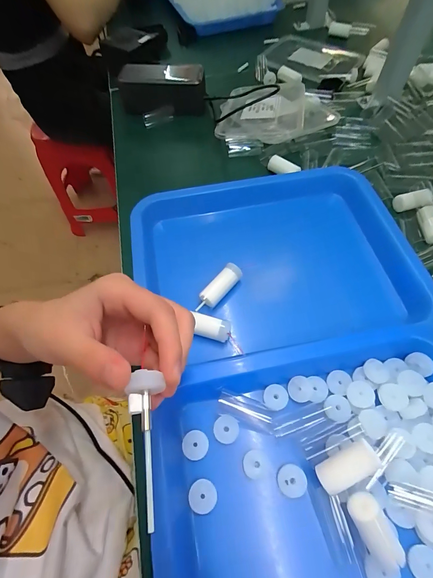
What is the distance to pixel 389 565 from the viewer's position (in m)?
0.192

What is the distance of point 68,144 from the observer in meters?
0.905

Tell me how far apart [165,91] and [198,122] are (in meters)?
0.066

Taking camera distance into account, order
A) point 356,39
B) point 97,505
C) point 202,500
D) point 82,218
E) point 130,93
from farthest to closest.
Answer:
point 82,218 > point 356,39 > point 130,93 > point 97,505 > point 202,500

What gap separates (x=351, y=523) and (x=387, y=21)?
92.6 centimetres

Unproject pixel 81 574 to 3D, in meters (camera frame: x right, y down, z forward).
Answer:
(-0.137, 0.289, 0.292)

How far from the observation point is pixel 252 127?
403mm

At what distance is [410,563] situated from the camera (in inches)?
7.75

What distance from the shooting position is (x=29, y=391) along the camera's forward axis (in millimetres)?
277

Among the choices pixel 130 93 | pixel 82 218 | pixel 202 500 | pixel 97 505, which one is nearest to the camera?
pixel 202 500

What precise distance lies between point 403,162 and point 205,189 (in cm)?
28.1

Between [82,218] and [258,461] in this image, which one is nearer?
[258,461]

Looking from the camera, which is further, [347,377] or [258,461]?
[347,377]

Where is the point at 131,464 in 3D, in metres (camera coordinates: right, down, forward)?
(-0.113, 0.233, 0.385)

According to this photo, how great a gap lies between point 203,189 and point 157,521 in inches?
12.57

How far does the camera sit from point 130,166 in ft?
1.595

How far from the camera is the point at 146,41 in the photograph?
52.8 centimetres

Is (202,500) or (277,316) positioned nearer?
(202,500)

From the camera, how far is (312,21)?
64.1 centimetres

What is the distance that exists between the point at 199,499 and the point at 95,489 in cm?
20.9

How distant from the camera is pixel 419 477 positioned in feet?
0.691

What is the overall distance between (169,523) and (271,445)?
0.308ft

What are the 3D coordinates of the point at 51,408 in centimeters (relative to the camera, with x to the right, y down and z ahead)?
(-22.7, 16.5, 39.8)
